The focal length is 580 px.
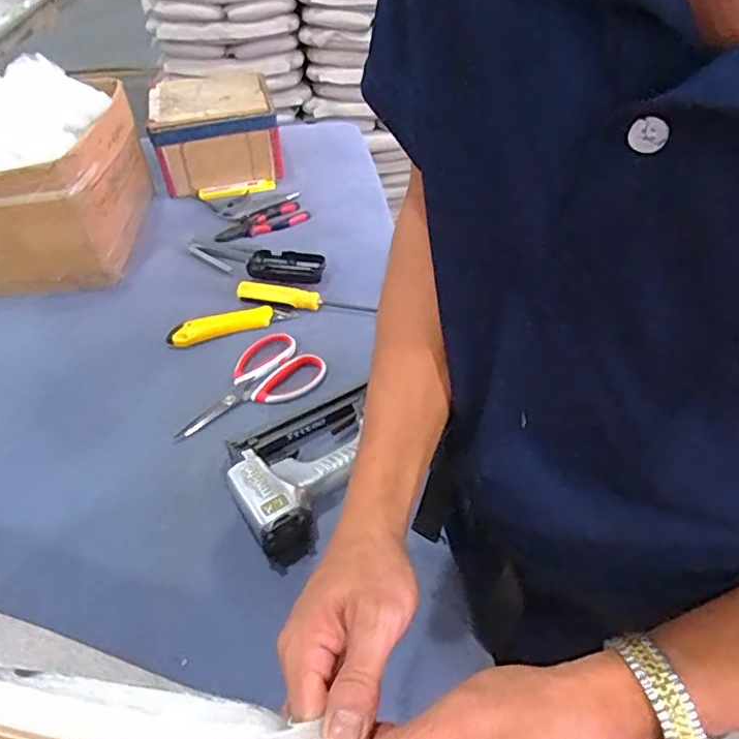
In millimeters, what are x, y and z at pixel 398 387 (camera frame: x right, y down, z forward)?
(18, 11, 362)

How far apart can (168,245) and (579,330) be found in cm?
78.3

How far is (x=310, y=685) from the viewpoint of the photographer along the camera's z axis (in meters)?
0.28

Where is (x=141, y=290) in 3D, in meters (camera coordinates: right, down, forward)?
(-0.332, -0.114, 0.818)

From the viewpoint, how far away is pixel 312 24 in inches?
63.73

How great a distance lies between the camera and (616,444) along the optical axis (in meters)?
0.28

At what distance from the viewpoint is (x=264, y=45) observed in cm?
164.5

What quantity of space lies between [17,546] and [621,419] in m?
0.55

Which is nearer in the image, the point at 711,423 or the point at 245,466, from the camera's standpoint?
the point at 711,423

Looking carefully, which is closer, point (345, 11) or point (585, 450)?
point (585, 450)

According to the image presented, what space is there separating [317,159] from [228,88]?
20.2cm

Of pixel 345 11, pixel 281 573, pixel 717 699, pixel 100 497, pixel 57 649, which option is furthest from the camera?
pixel 345 11

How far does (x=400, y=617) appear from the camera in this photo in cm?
29.7

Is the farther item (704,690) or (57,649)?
(57,649)

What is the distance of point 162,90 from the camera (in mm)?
1012

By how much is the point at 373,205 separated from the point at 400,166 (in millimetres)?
1048

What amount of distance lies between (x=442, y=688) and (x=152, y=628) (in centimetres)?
24.5

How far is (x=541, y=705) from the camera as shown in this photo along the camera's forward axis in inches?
10.46

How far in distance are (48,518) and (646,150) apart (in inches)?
23.84

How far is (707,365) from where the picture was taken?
0.694 feet

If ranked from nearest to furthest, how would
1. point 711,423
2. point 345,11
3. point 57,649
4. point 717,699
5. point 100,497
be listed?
1. point 711,423
2. point 717,699
3. point 57,649
4. point 100,497
5. point 345,11

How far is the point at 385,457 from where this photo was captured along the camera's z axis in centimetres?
35.3

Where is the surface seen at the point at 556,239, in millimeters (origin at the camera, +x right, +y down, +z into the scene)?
(77, -54, 241)
